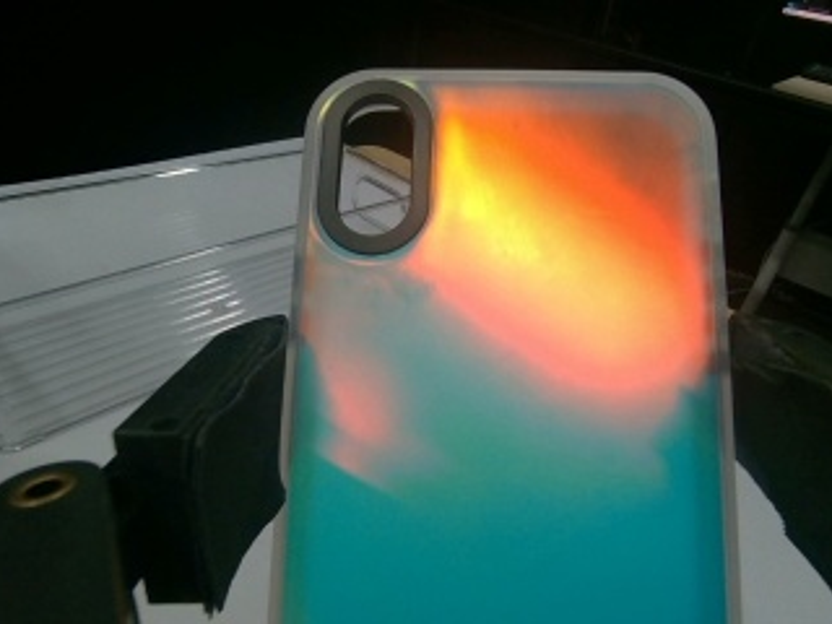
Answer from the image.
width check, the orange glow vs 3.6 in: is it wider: nope
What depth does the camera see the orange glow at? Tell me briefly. Maybe 3.4 in.
